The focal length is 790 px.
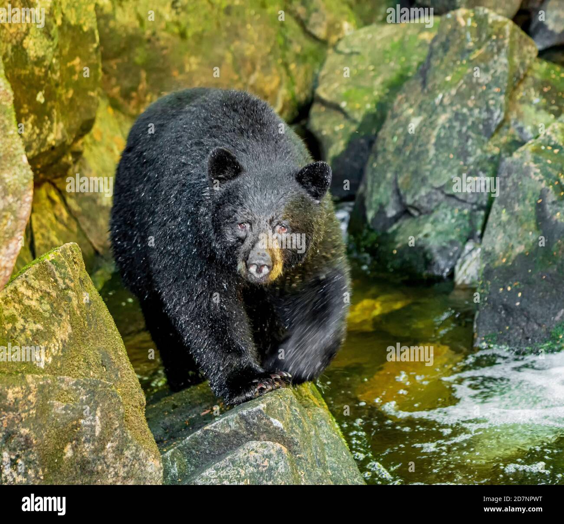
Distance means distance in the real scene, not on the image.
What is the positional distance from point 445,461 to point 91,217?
6.64 metres

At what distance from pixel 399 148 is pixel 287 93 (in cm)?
344

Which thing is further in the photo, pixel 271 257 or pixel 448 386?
pixel 448 386

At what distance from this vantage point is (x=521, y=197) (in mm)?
8906

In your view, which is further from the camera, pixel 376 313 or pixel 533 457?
pixel 376 313

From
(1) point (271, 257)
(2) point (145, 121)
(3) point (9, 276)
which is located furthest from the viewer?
(2) point (145, 121)

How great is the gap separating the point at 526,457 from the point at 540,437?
36cm

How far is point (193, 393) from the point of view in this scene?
7.23 metres

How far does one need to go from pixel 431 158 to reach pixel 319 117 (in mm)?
3131

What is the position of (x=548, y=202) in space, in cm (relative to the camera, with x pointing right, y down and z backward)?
(289, -65, -860)

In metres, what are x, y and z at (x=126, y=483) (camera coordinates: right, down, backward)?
(-0.98, 1.39, -4.98)

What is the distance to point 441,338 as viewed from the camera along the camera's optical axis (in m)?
9.02

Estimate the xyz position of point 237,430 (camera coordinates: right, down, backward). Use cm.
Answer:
(-31, 119, -560)

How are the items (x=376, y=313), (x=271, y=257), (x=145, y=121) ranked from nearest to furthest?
(x=271, y=257) → (x=145, y=121) → (x=376, y=313)

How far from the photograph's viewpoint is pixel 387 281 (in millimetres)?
10812

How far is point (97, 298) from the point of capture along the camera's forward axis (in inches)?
221

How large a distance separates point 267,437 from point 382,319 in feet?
14.3

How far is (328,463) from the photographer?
573cm

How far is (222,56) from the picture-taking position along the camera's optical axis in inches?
528

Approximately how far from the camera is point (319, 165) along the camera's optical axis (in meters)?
6.43

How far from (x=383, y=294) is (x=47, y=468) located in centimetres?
633

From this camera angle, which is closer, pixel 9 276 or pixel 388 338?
pixel 9 276
